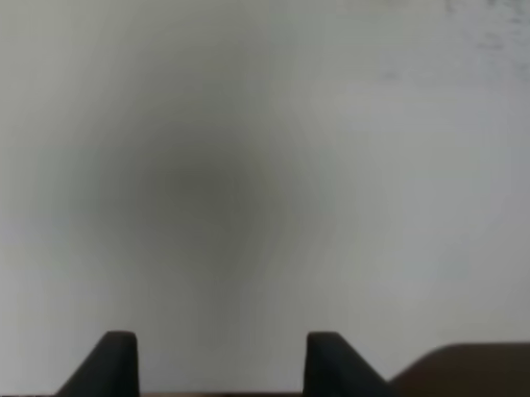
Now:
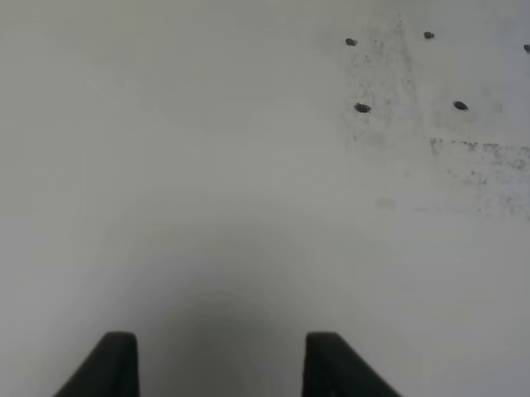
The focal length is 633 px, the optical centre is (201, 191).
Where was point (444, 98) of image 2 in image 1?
out of view
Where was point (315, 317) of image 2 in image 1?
[296, 241]
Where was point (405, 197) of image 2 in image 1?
[403, 91]
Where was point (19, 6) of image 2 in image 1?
out of view
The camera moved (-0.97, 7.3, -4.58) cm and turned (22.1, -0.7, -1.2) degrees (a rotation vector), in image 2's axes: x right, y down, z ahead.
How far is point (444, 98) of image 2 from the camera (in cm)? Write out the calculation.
In image 1: out of view, so can't triangulate
Depth by eye ≈ 41.3 cm
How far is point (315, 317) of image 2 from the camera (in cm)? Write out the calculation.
In image 1: (296, 241)
Lens distortion: small
Without the rotation = (296, 241) rotated by (-22.1, 0.7, 1.2) degrees = (312, 511)
Disparity in y = 511 − 317 = 194 px
Pixels from centre = 511 − 191 = 320 px
Depth = (focal length × move down − pixels from centre × move ahead) / disparity = (633 × 7.3 − 320 × (-4.58)) / 194 = (4620.9 − (-1465.6)) / 194 = 6086.5 / 194 = 31.4 cm
